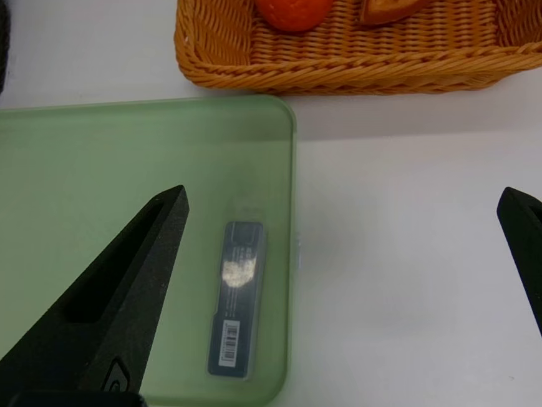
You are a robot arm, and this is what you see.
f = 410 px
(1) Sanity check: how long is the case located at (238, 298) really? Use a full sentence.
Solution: The true length of the case located at (238, 298), not its pixel size, is 0.121 m.
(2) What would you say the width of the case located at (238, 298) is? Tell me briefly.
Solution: The case located at (238, 298) has a width of 0.032 m.
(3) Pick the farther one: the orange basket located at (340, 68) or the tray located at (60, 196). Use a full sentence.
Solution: Looking at the orange basket located at (340, 68) and the tray located at (60, 196), the one further back is the tray.
